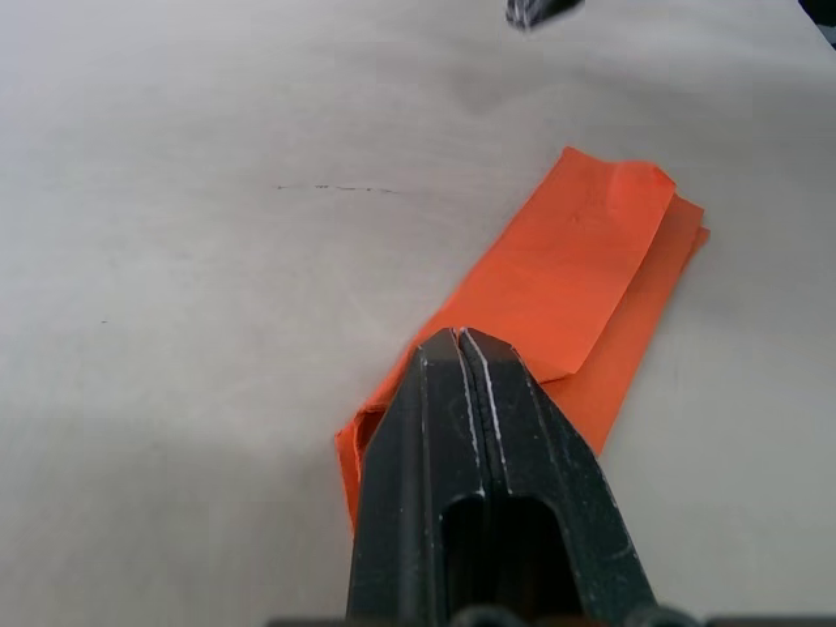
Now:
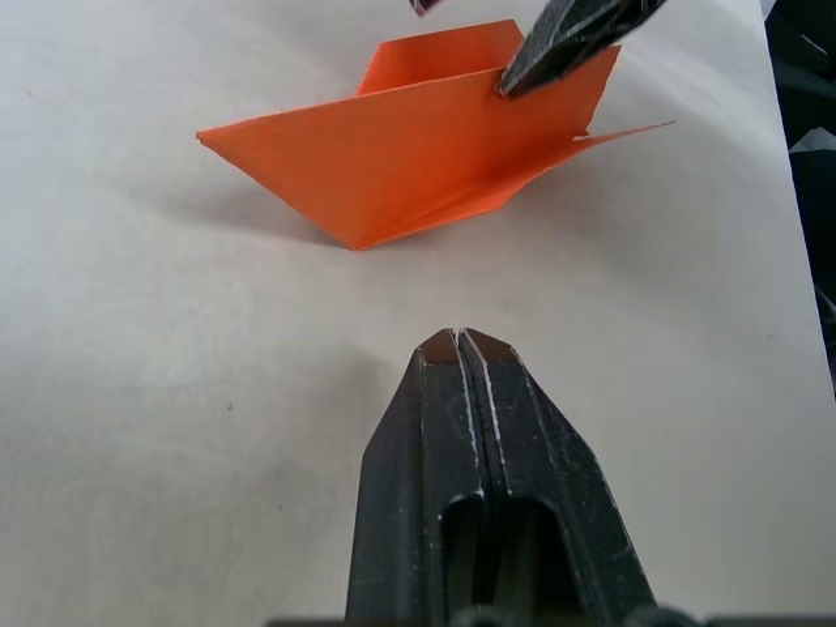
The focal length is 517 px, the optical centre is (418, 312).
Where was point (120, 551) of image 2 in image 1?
out of view
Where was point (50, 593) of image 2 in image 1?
out of view
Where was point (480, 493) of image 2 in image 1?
on the gripper
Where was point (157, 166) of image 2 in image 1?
[10, 384]
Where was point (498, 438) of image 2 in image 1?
on the gripper
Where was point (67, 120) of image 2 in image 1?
out of view
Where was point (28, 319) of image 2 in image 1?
out of view
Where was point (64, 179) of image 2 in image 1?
out of view
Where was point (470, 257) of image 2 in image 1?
hidden
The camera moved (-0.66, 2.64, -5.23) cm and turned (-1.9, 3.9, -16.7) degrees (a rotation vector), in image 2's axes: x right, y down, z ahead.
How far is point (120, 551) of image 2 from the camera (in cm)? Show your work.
In image 1: out of view, so can't triangulate
Estimated depth ≈ 9.1 cm
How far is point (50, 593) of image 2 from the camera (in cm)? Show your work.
In image 1: out of view, so can't triangulate
Estimated depth ≈ 8.5 cm
